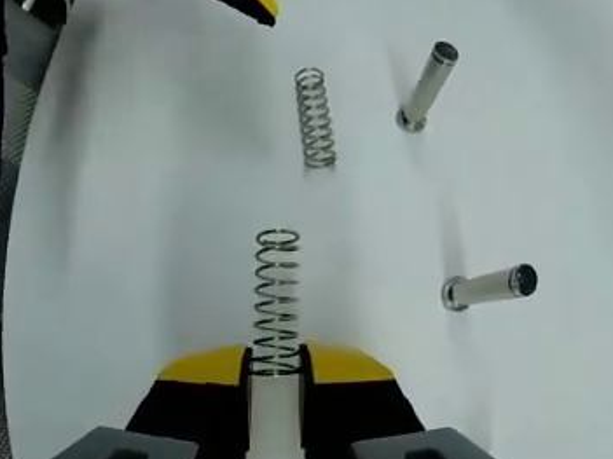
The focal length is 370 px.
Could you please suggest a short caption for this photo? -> Gripper with springs and flanged pins
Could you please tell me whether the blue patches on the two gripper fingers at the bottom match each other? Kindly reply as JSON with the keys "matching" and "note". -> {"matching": true, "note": "The patches on both fingers are yellow, not blue."}
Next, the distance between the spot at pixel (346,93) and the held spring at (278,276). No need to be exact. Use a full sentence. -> distance from the spot at pixel (346,93) to the held spring at (278,276) is roughly 0.11 m
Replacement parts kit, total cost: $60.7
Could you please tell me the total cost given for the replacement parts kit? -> The total cost given is $60.7.
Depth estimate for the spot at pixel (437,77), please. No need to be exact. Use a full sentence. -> The depth of the spot at pixel (437,77) is 0.15 m.
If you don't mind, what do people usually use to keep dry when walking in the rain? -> An umbrella or raincoat
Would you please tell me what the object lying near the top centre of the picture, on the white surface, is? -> It is a metal coil spring.
